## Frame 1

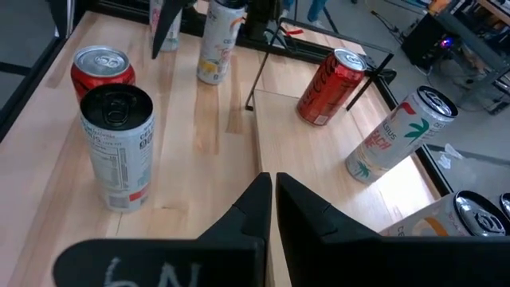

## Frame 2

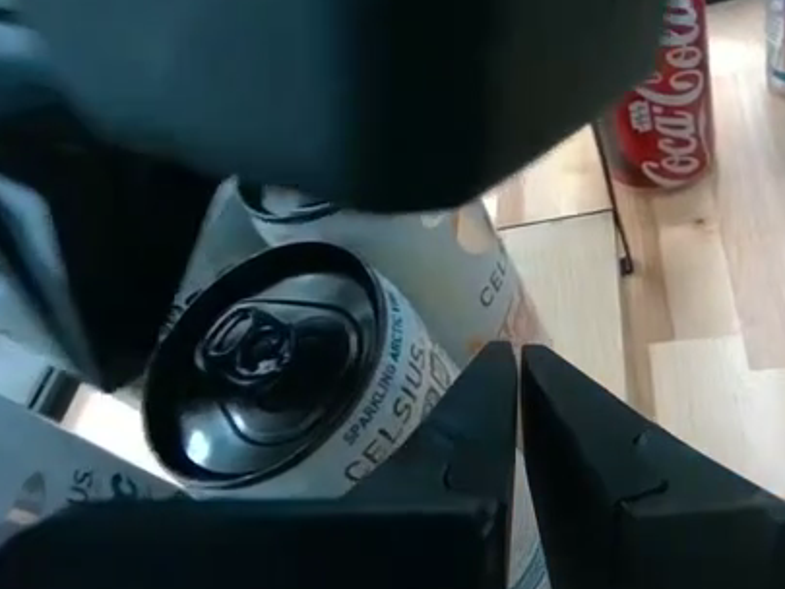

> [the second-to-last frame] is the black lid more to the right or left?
left
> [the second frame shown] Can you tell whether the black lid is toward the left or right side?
left
